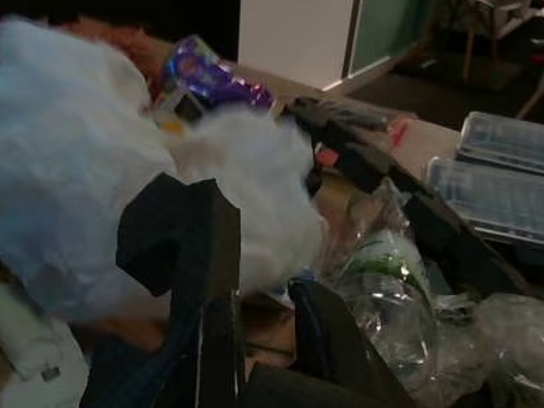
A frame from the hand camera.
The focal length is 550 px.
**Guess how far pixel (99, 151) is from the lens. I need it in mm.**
186 mm

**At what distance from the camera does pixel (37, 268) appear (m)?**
0.200 m

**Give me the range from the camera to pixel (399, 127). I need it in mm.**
527 mm

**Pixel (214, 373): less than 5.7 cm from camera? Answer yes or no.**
no

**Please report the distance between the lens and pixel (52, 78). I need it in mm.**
195 mm

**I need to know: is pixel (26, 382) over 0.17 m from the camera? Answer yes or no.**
yes

